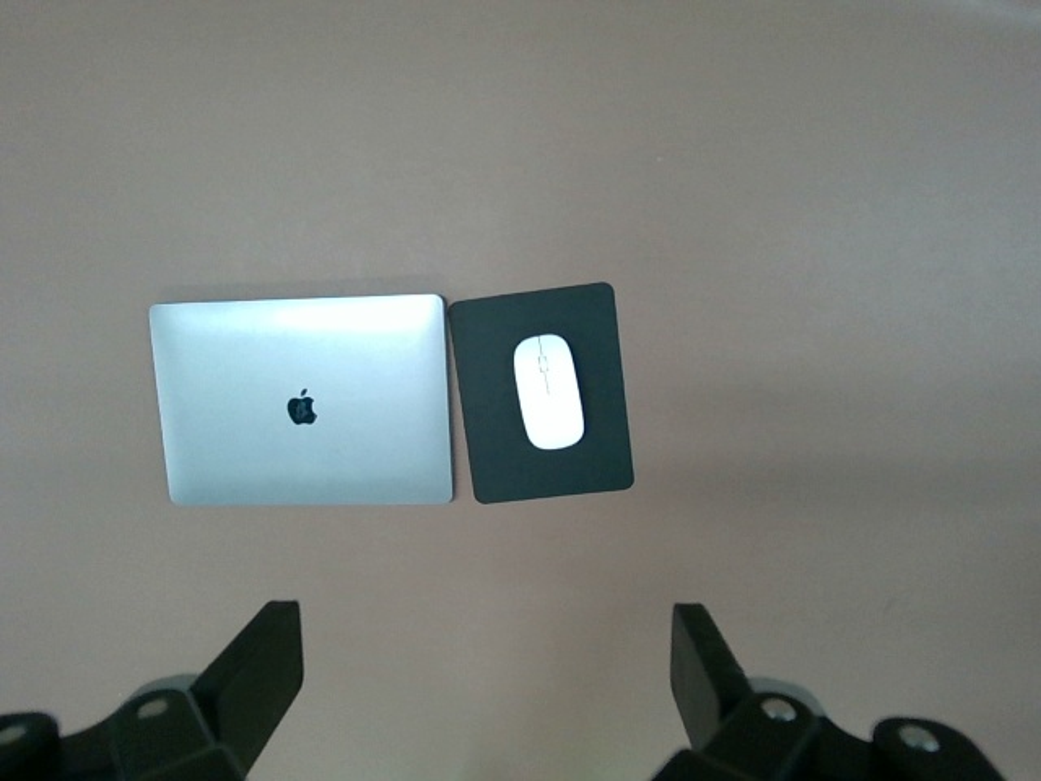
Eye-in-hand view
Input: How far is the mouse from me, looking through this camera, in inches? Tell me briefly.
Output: Close to 24.1 inches.
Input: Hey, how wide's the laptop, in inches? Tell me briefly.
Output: It measures about 8.3 inches.
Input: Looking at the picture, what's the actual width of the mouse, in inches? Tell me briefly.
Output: I'd estimate 2.2 inches.
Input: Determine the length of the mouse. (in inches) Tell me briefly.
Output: 4.4 inches.
